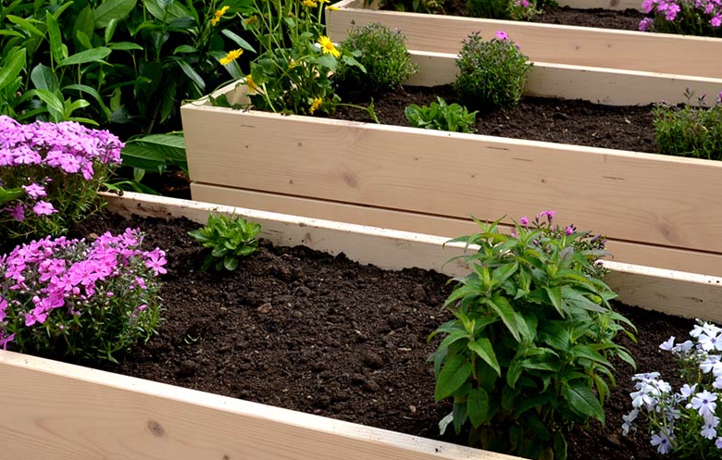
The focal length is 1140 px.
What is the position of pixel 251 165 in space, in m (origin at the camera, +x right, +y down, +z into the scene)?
(-0.30, -0.18, 3.13)

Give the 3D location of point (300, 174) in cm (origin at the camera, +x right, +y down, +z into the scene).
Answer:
(-16, -15, 310)

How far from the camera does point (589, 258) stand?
1920 millimetres

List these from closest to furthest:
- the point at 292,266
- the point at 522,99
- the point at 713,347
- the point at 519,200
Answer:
1. the point at 713,347
2. the point at 292,266
3. the point at 519,200
4. the point at 522,99

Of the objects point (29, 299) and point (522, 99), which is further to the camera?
point (522, 99)

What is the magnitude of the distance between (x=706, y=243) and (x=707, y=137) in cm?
27

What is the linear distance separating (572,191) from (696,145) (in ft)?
1.08

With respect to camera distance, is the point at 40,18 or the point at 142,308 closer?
the point at 142,308

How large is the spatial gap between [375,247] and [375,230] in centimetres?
4

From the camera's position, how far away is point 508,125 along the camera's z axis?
3207 millimetres

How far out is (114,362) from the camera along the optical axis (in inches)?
83.0

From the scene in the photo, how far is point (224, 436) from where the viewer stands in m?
1.79

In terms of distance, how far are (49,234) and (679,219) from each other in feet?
4.81

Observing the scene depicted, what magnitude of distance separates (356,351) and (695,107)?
4.76ft

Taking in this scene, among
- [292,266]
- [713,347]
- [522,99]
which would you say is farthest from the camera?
[522,99]

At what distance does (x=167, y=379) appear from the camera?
6.79ft

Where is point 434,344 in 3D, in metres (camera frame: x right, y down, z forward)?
(0.14, 0.21, 2.10)

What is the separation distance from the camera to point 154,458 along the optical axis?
1.86m

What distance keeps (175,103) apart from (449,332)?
2107mm

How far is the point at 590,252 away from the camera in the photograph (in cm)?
206

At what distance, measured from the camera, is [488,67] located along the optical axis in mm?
3239

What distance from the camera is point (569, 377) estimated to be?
168cm

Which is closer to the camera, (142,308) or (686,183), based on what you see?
(142,308)
